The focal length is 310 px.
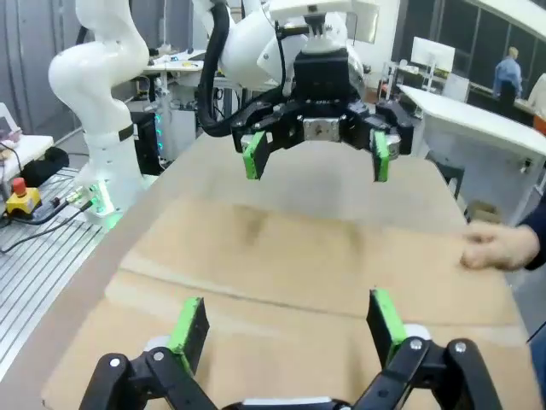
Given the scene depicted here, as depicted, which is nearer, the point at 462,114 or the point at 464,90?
the point at 462,114

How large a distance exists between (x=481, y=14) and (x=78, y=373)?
6975mm

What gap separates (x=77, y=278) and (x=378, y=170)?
14.43 inches

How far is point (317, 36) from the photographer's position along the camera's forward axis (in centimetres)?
29.6

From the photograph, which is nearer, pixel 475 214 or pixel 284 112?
pixel 284 112

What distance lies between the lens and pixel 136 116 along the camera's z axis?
190.6cm

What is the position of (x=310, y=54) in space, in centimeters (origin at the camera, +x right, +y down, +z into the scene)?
(3.5, -16.8, 30.2)

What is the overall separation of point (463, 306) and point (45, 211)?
0.840 m

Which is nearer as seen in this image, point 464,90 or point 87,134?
point 87,134

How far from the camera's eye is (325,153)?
69.1cm

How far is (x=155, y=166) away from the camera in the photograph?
2.101 m

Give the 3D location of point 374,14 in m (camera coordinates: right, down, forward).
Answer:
(1.838, -3.707, 4.801)

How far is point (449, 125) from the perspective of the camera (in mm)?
1256

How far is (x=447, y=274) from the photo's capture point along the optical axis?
25.3cm

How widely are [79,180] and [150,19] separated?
4.206 m

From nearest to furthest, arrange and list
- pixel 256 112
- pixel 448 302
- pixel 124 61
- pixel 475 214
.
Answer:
pixel 448 302
pixel 256 112
pixel 124 61
pixel 475 214

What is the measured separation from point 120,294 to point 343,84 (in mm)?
282

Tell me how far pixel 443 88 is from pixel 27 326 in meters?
5.485

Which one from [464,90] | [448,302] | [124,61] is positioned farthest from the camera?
[464,90]

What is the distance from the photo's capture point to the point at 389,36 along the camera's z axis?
4930 mm

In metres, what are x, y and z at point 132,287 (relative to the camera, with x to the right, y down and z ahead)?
(-0.111, 0.058, 0.216)

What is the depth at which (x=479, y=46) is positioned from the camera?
4558 mm

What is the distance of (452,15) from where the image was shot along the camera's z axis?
14.552 ft
